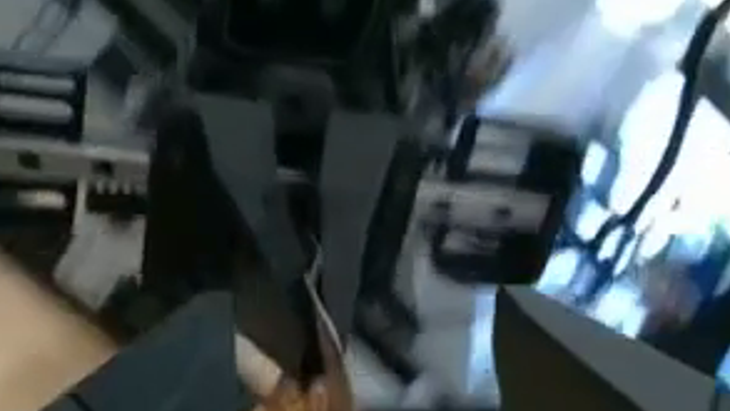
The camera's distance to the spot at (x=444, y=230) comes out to 27.1 cm.
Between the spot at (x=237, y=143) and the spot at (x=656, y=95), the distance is 407.1 cm.
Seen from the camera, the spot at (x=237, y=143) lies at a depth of 20.7 cm.
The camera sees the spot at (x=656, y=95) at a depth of 399.1 cm.
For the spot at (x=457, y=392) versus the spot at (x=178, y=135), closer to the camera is the spot at (x=178, y=135).
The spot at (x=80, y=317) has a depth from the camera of 66.9 cm.
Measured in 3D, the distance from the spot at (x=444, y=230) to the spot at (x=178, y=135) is 10.1 cm.
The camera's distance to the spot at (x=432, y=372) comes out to 102.5 cm.
